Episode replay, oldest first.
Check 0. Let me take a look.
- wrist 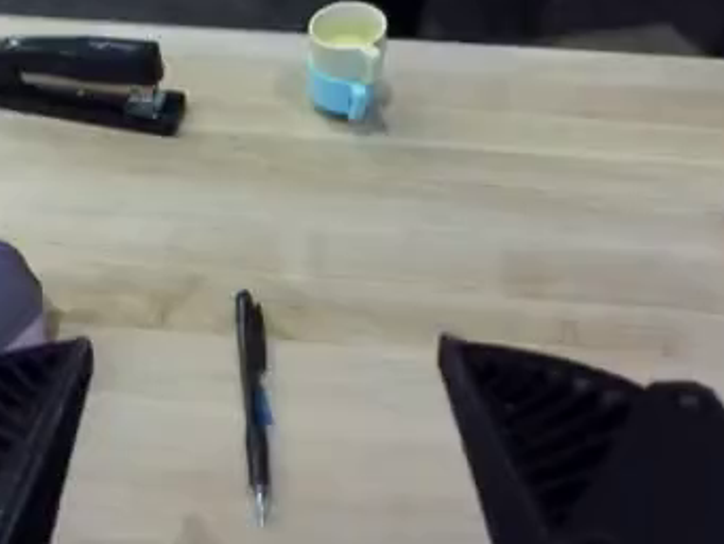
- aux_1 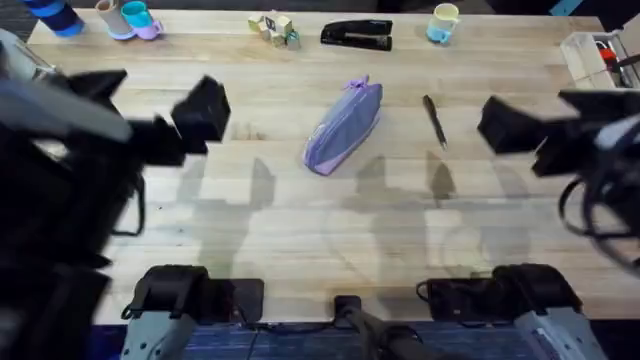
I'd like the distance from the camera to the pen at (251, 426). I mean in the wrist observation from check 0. 0.426 metres
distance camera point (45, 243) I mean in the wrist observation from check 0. 0.496 metres
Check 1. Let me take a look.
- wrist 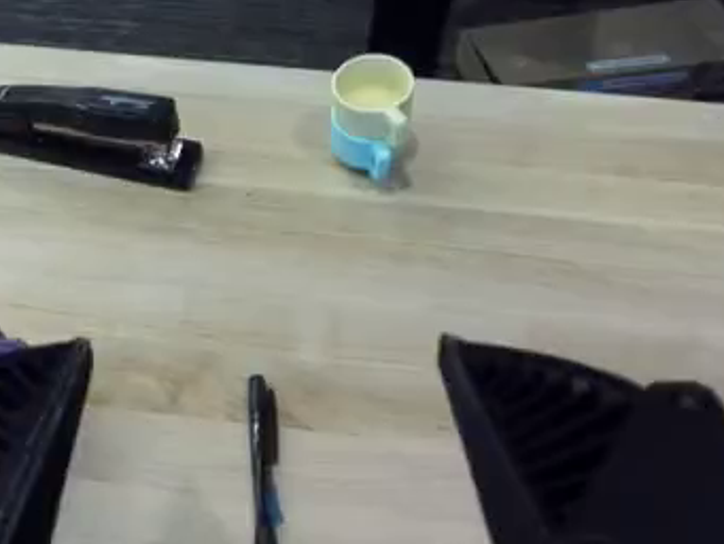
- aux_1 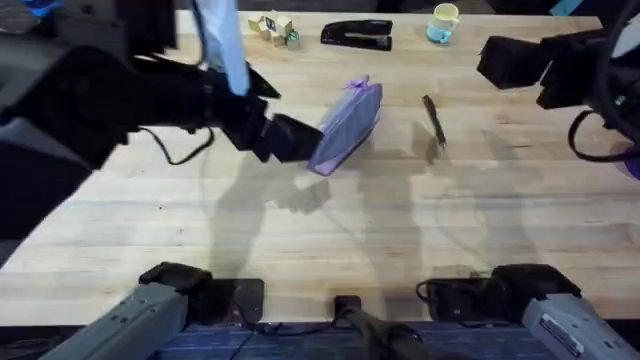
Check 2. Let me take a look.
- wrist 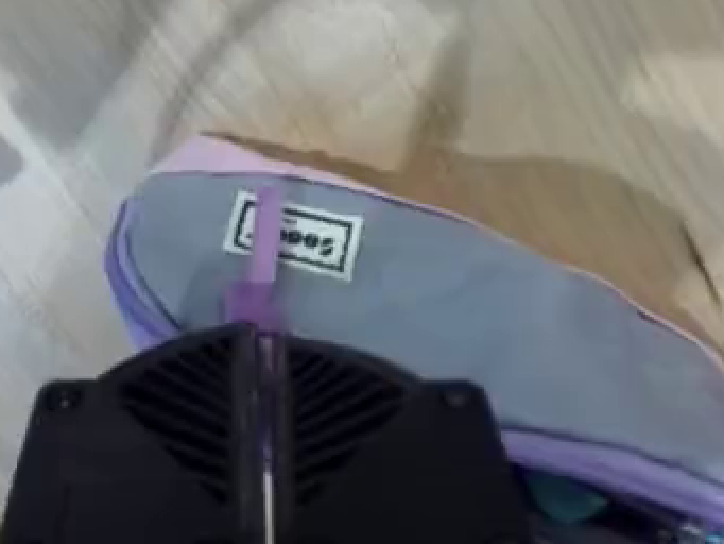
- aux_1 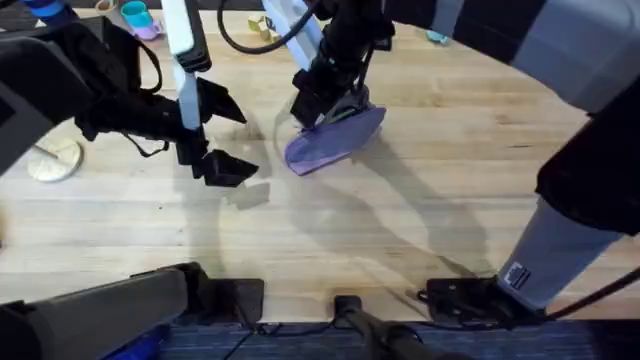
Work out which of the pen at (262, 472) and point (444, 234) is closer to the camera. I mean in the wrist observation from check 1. the pen at (262, 472)
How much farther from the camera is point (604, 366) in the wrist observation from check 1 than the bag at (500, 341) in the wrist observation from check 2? 0.289 metres
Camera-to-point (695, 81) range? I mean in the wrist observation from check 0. 0.677 metres
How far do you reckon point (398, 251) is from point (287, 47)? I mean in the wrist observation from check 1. 1.548 metres
